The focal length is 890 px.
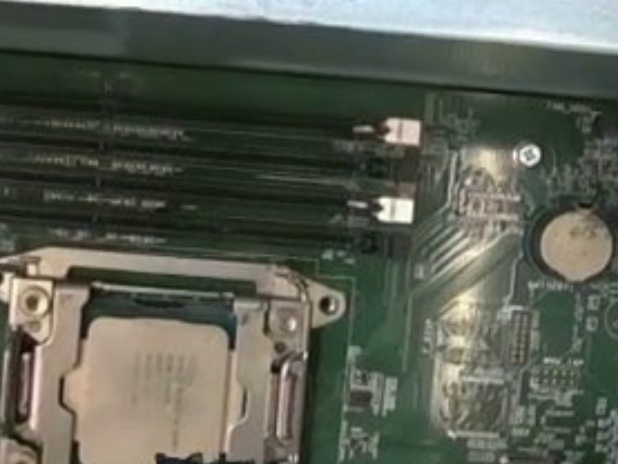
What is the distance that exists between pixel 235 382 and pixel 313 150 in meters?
0.068

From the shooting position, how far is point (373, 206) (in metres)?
0.245

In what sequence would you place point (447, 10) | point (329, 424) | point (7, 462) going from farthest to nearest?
point (329, 424) > point (7, 462) > point (447, 10)

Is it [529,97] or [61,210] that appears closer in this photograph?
[61,210]

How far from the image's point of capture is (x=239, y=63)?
24.3cm

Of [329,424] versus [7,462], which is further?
[329,424]

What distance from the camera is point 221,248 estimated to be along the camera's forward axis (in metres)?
0.252

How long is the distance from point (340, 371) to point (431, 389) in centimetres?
2.7

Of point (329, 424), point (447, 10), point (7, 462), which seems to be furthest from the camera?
point (329, 424)

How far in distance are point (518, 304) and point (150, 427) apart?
0.111 m

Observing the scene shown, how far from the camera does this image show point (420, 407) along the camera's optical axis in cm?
26.7

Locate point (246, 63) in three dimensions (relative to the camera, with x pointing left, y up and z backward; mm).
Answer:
(17, 47, -243)

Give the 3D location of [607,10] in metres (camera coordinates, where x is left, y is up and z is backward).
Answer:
(-0.034, 0.026, -0.107)

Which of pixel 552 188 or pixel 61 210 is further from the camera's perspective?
pixel 552 188

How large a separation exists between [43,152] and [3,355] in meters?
0.059

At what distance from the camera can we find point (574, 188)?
10.56 inches

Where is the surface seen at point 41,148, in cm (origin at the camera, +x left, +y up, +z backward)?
(7.5, 2.3, -24.0)

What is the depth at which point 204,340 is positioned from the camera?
0.807ft

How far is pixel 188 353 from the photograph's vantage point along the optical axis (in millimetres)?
246

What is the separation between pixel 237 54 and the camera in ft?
0.762

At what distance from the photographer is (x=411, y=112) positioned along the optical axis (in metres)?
0.258

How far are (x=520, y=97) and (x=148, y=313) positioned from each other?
0.123m

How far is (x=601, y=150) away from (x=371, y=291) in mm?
77
